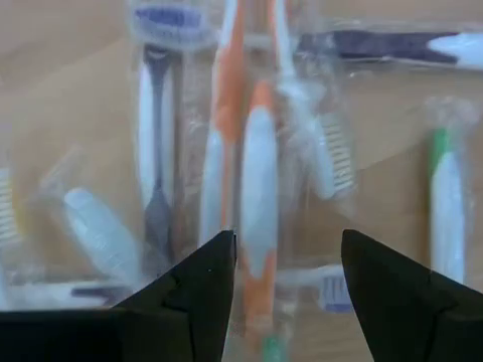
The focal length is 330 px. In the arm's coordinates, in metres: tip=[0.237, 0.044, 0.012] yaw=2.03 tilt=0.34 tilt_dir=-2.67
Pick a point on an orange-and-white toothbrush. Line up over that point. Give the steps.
Orange-and-white toothbrush: at (259, 191)
Where the gripper would land: (281, 231)
Error right in the image ≈ -0.009 m
Error up in the image ≈ 0.017 m
Image right, in the arm's axes = (cos(yaw), sin(yaw)) = (cos(2.03), sin(2.03)) = (-0.443, 0.896)
Image up, in the arm's axes = (-sin(yaw), cos(yaw)) = (-0.896, -0.443)
Move = error right · image right + error up · image up = -0.009 · (-0.443, 0.896) + 0.017 · (-0.896, -0.443) = (-0.011, -0.016) m
Target = tip + move = (0.237, 0.044) + (-0.011, -0.016) = (0.226, 0.028) m
Distance to move = √((-0.011)² + (-0.016)²) = 0.019 m
Already lined up (within 0.02 m)? 0.019 < 0.02, so yes
